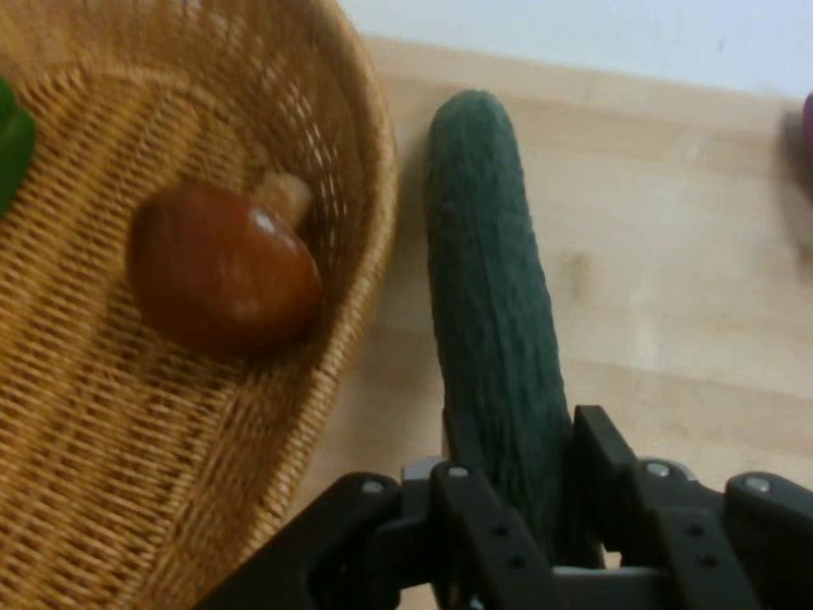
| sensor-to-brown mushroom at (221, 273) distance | 0.259 m |
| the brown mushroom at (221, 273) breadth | 0.066 m |
